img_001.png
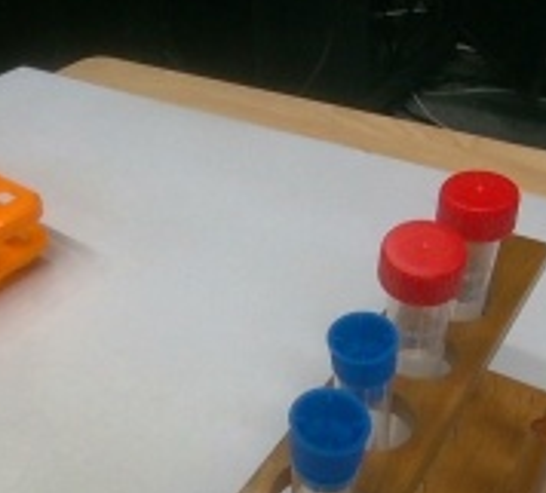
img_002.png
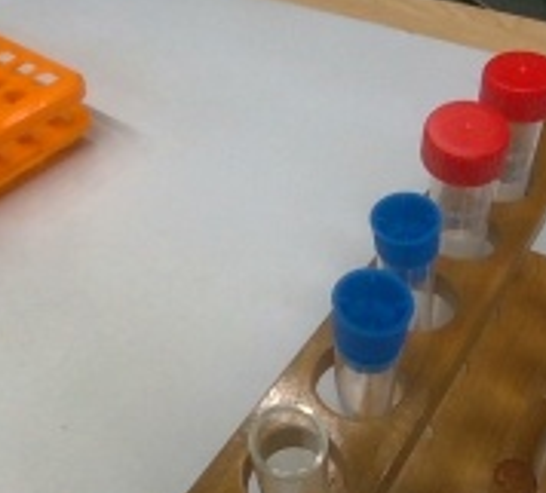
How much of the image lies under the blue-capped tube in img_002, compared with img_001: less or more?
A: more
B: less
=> A
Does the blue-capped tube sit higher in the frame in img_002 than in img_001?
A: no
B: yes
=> B
